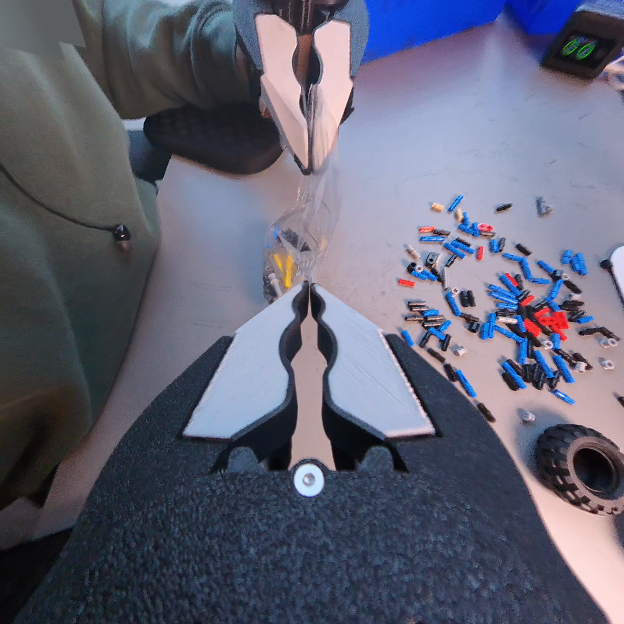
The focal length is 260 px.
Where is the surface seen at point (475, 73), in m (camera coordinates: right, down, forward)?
(0.231, -0.337, 0.370)

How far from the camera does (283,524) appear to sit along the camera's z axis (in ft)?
0.150

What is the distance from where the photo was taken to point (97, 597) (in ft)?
0.126

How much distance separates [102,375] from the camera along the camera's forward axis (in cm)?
20.6

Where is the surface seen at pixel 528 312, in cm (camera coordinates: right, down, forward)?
(20.2, 0.1, 24.4)

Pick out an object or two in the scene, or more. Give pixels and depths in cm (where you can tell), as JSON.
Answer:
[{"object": "grey table", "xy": [439, 135], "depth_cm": 33.1}, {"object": "clear plastic bag", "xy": [305, 236]}]

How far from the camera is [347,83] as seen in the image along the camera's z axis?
0.573 ft

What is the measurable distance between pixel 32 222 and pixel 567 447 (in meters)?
0.393

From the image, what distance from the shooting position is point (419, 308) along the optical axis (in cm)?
24.6

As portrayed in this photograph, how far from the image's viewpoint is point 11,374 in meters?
0.149

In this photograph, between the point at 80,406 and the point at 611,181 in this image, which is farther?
the point at 611,181

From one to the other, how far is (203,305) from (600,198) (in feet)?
1.465

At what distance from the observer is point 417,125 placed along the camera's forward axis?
0.337 m

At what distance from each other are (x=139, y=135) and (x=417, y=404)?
47.8 centimetres

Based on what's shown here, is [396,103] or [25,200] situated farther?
[396,103]

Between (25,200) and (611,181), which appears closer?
(25,200)

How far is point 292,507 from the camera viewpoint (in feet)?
0.157

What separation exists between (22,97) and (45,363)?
170mm
